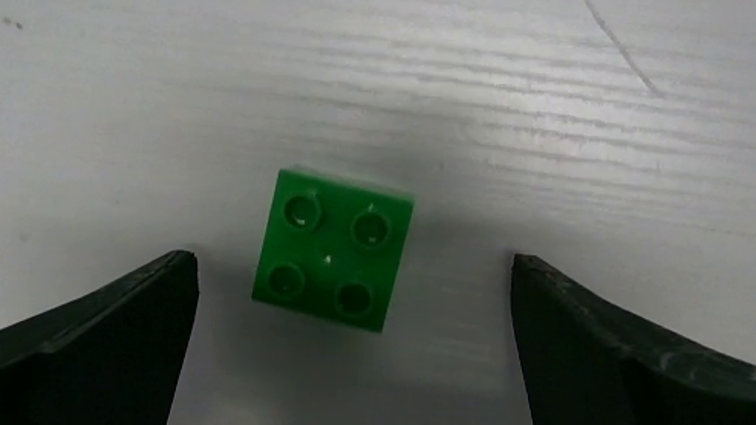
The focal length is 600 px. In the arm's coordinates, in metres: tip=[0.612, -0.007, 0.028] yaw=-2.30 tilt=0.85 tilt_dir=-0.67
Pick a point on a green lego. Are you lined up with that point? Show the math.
Green lego: at (334, 236)
Going straight down, the gripper lands at: (351, 267)
Error right in the picture ≈ -0.002 m
Error up in the picture ≈ 0.009 m
Picture right, in the arm's axes = (cos(yaw), sin(yaw)) = (cos(-2.30), sin(-2.30)) = (-0.666, -0.746)
Picture up, in the arm's axes = (-sin(yaw), cos(yaw)) = (0.746, -0.666)
Move = error right × picture right + error up × picture up = -0.002 × (-0.666, -0.746) + 0.009 × (0.746, -0.666) = (0.008, -0.005) m
Target = tip + move = (0.612, -0.007) + (0.008, -0.005) = (0.620, -0.012) m
Length of the move = √(0.008² + (-0.005)²) = 0.009 m
Lined up (within 0.02 m)? 0.009 < 0.02, so yes
